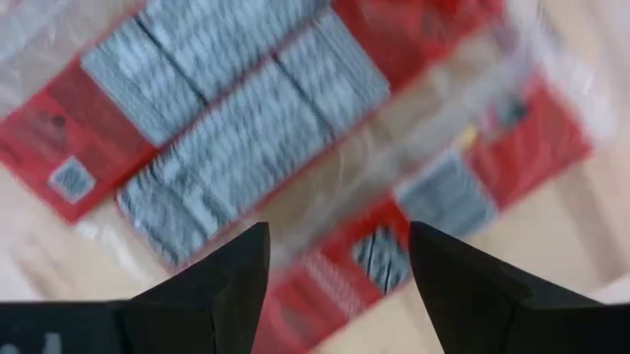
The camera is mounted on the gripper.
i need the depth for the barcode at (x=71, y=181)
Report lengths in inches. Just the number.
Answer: 5.0
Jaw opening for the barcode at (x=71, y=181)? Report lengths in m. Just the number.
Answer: 0.014
